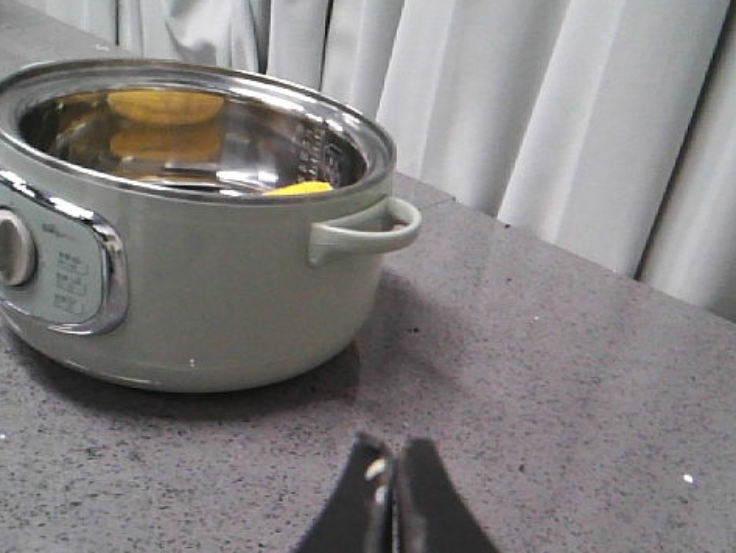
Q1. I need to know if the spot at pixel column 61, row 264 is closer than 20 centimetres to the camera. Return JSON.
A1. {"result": false}

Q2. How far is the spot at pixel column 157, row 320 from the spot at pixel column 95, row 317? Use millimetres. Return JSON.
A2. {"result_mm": 30}

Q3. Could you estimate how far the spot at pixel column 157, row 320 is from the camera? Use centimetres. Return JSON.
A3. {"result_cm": 39.6}

